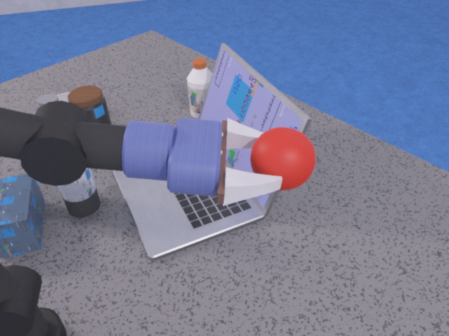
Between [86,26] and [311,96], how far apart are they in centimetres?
197.6

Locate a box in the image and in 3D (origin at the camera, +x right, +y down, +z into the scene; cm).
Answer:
(20, 215), at (-32.5, 7.7, 69.1)

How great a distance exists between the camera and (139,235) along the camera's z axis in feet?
2.438

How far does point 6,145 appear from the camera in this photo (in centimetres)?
40.0

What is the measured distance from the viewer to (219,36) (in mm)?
3188

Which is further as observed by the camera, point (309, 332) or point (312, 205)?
point (312, 205)

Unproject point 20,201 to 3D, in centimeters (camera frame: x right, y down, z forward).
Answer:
(-33.6, 5.6, 71.6)

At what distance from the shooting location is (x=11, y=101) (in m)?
1.113

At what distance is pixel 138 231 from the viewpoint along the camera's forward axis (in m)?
0.741

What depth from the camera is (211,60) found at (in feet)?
4.109

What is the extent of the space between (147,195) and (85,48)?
261.1 centimetres

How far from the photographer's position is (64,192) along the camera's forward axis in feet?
2.455

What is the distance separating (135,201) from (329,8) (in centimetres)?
321.5

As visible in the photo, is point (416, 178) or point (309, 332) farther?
point (416, 178)

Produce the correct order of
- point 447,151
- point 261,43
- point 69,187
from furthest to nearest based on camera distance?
point 261,43 > point 447,151 > point 69,187

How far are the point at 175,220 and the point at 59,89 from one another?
611 mm

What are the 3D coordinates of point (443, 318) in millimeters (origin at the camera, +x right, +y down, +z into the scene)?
(308, 212, 609)

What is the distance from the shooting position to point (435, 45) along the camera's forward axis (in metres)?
2.935
